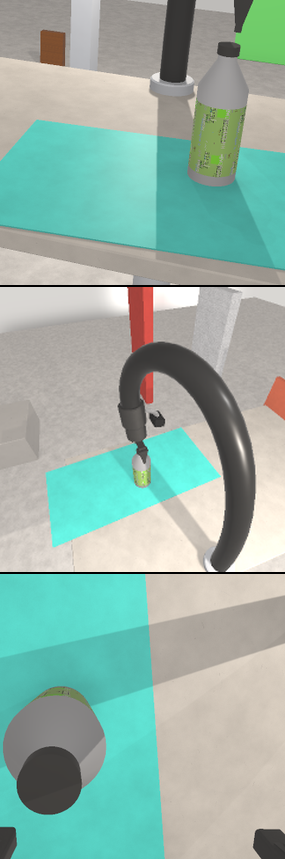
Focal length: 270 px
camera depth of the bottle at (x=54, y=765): 12 centimeters.
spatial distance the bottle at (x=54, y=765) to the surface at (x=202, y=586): 30 centimeters.
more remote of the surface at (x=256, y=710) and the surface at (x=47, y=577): The surface at (x=256, y=710).
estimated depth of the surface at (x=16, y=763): 15 centimeters.
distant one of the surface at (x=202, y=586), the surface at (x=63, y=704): The surface at (x=202, y=586).
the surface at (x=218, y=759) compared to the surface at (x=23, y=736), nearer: The surface at (x=23, y=736).
